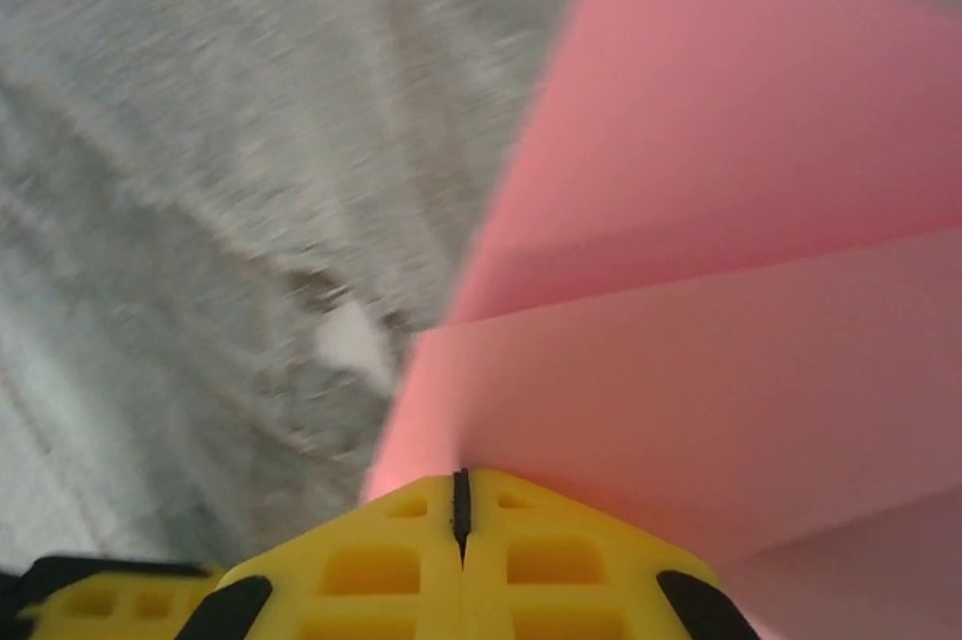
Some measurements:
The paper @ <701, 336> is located 4.6 centimeters from the end effector's fingertips.
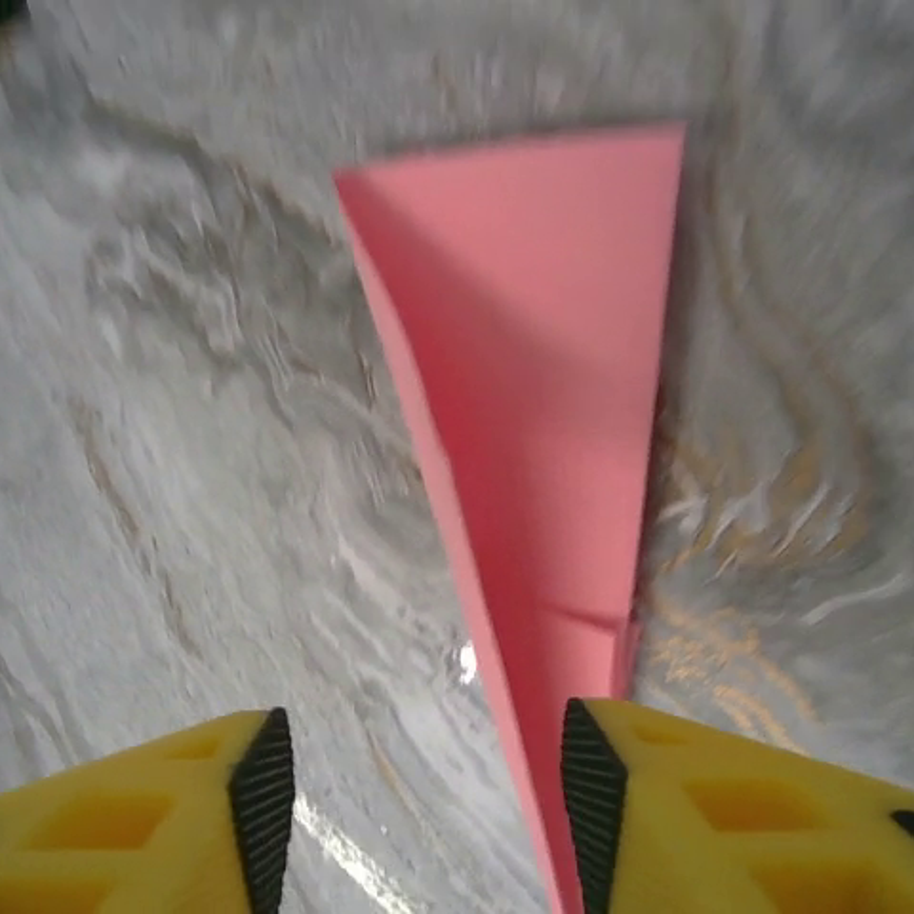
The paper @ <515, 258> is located 11.4 centimeters from the end effector's fingertips.
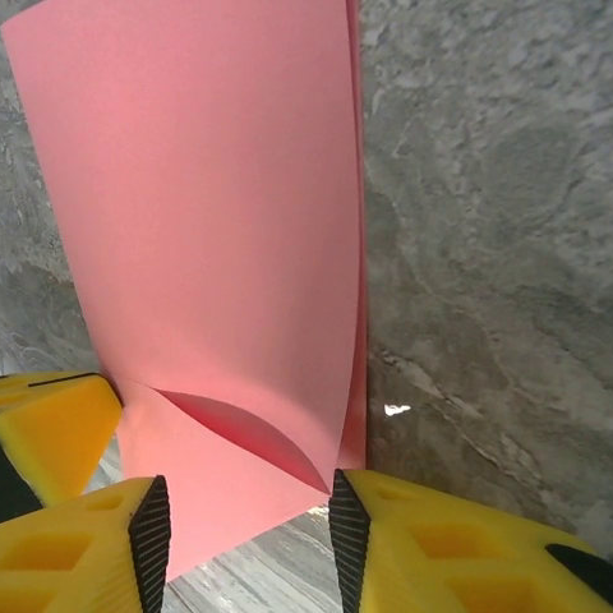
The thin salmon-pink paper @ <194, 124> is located 7.2 centimeters from the end effector's fingertips.
